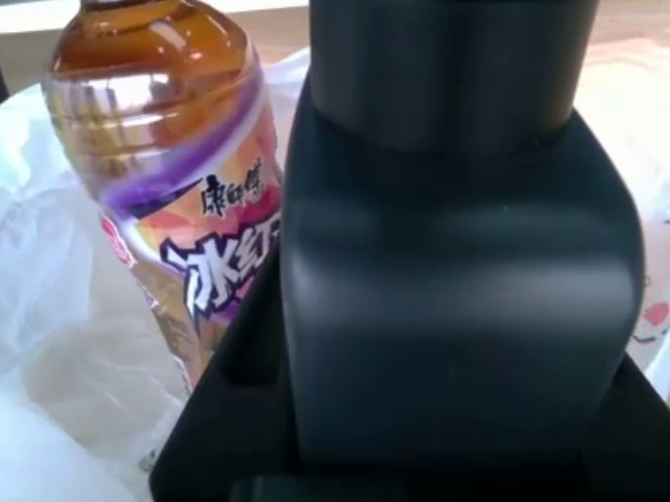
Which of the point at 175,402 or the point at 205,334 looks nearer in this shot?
the point at 205,334

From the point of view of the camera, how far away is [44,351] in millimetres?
229

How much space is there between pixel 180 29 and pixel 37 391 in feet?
0.575

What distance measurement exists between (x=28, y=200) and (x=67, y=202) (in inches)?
0.62

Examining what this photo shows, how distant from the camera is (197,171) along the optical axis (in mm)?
118

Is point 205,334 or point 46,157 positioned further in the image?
point 46,157

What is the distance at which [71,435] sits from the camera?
230mm

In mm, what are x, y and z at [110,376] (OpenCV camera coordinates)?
(-102, 58, 250)

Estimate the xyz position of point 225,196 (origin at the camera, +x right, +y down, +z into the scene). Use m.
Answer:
(-0.025, -0.013, 0.123)

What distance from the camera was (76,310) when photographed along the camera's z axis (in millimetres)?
242

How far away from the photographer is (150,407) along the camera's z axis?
259mm

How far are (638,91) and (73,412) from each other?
0.396 meters

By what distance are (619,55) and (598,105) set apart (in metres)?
0.039

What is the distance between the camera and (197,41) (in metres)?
0.112

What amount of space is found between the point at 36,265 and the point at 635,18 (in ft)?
1.236

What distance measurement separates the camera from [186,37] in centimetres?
11.2

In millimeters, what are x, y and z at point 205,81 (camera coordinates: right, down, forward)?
(-27, -35, 112)

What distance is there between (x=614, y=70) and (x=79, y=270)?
35.8cm

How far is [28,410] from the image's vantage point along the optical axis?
218 mm

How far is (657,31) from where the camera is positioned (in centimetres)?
33.6
